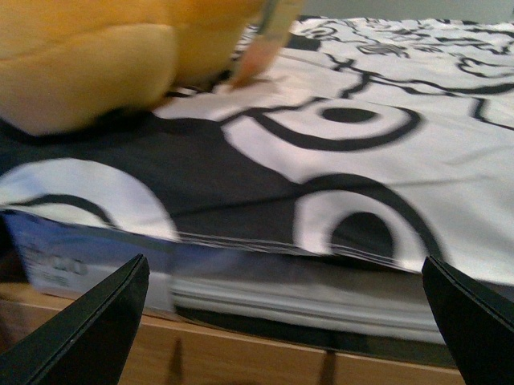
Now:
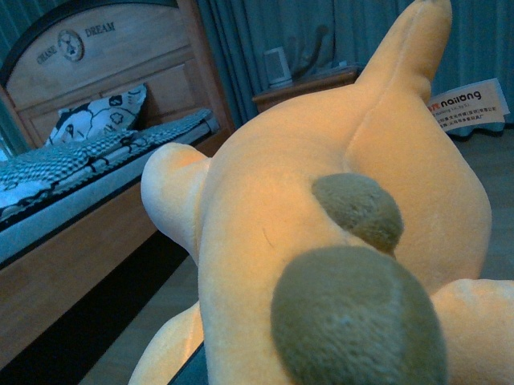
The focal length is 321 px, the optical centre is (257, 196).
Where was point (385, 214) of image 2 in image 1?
moved
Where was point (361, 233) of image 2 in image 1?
moved
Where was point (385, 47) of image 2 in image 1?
out of view
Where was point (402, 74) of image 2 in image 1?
out of view
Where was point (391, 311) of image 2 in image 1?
moved
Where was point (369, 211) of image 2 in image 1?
moved
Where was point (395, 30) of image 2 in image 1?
out of view
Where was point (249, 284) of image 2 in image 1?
moved
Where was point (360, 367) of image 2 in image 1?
on the gripper
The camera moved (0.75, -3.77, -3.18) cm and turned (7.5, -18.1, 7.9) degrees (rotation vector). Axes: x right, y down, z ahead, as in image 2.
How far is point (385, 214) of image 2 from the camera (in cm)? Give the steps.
In image 1: it moved, so can't triangulate
Depth ≈ 6.7 cm
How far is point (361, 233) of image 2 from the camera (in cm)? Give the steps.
In image 1: it moved, so can't triangulate
Depth ≈ 6.6 cm
